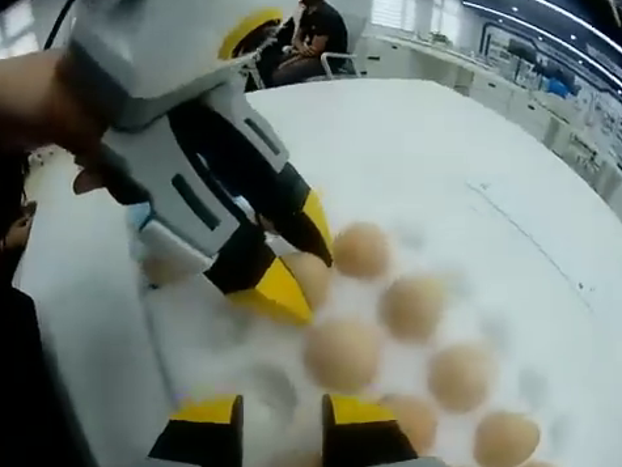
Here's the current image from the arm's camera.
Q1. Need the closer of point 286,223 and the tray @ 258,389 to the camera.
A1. That's the tray @ 258,389.

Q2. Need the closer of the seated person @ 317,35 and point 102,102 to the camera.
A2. That's point 102,102.

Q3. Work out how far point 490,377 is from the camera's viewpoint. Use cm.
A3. Somewhere near 11.4 cm.

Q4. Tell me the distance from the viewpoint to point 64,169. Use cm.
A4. Looks like 36.0 cm.

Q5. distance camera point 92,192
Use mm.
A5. I'd estimate 297 mm.

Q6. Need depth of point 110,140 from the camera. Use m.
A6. 0.073 m or so.

